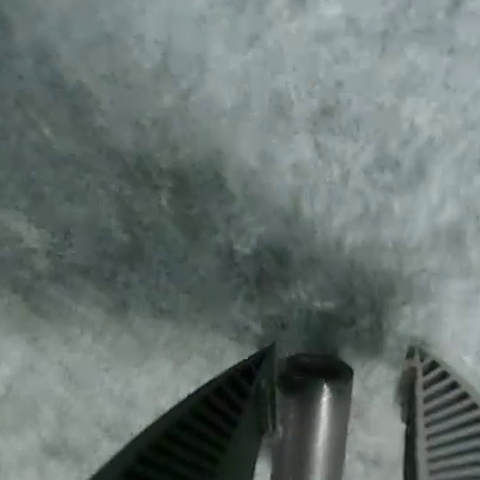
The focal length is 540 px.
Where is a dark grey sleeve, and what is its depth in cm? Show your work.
Position in the image: (311, 432)
Endpoints: (277, 428), (346, 436)
Apparent size = sqrt((346 - 277)^2 + (436 - 428)^2) = 69 px
Actual size ≈ 1.5 cm
Distance = focal length * actual size / apparent size = 540 * 1.5 / 69 = 11.7 cm
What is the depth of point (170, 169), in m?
0.12
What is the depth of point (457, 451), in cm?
9.2
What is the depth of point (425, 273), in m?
0.12
